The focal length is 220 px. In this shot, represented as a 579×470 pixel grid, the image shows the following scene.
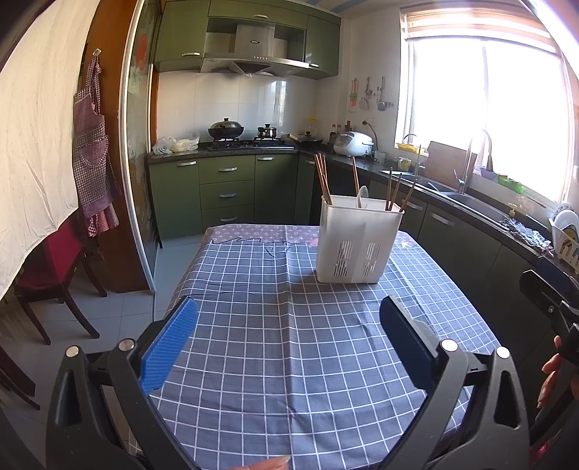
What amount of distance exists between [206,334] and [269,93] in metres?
2.362

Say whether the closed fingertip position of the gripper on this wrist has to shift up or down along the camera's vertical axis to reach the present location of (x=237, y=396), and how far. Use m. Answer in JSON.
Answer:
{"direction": "down", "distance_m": 0.156}

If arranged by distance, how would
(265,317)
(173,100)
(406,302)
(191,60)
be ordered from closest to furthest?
(265,317) < (406,302) < (191,60) < (173,100)

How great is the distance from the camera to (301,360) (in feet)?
0.876

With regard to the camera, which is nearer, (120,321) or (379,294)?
(379,294)

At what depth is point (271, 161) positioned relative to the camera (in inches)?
71.19

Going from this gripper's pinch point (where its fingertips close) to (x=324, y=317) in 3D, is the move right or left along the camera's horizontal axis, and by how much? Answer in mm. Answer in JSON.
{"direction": "right", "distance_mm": 60}

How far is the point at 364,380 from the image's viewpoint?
9.32 inches

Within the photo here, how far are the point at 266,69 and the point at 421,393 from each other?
233.5 cm

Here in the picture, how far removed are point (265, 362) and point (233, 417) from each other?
3.60 inches

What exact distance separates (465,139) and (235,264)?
63.02 inches

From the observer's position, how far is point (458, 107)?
39.39 inches

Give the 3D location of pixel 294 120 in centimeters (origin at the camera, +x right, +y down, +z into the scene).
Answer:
(7.4, -128.3, 222.4)

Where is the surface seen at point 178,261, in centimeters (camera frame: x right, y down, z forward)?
(-85.9, 19.3, 160.8)

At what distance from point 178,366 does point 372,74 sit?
2.257 metres

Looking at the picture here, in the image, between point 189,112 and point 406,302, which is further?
point 189,112

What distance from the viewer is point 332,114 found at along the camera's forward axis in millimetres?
2021

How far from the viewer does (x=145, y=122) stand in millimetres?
1308

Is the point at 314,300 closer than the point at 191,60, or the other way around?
the point at 314,300

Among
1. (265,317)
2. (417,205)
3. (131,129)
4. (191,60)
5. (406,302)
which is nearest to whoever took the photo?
(265,317)

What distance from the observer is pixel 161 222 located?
5.389 feet

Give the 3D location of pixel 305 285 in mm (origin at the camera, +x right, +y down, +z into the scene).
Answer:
(34, 91, 412)

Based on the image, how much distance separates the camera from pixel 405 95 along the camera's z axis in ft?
4.465

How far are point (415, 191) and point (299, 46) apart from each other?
184.9cm

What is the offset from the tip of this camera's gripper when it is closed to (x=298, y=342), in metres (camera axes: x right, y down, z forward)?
(0.015, 0.116, 0.164)

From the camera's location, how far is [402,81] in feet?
4.234

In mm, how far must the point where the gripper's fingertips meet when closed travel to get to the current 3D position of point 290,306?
242
